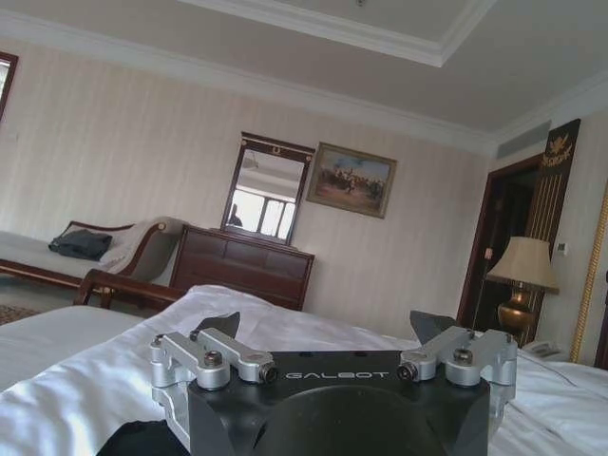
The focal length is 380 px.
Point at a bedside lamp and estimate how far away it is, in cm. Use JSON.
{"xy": [524, 266], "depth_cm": 238.0}
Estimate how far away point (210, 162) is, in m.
3.713
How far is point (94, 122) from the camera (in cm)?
367.9
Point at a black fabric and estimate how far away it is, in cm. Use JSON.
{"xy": [83, 244], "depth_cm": 307.8}
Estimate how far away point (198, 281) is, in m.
3.194
